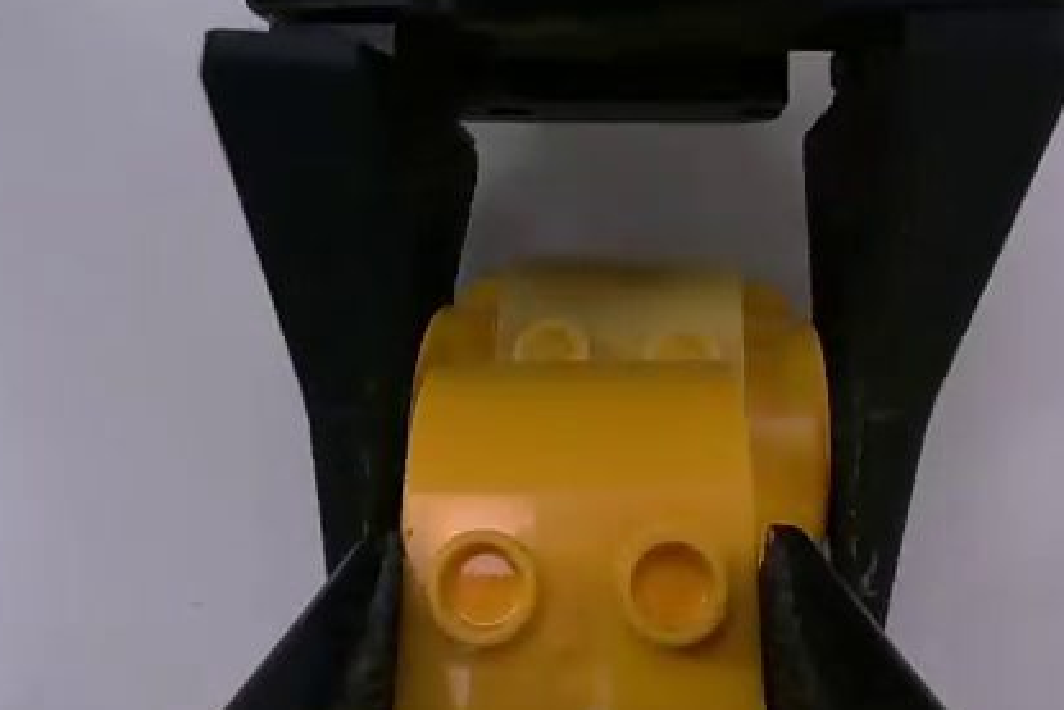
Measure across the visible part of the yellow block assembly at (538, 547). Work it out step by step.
Physical size ≈ 3.1 cm
Edges: (405, 541), (758, 558)
Size in pixels = sqrt((758 - 405)^2 + (558 - 541)^2) = 353 px
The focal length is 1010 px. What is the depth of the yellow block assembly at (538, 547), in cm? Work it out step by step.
Distance from the camera = focal length * physical size / size in pixels = 1010 * 3.1 / 353 = 8.9 cm
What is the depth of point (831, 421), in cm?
11.6
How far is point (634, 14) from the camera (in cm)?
10.8
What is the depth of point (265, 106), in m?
0.109
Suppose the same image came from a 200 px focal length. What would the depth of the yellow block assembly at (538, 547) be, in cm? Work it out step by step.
Distance from the camera = focal length * physical size / size in pixels = 200 * 3.1 / 353 = 1.8 cm
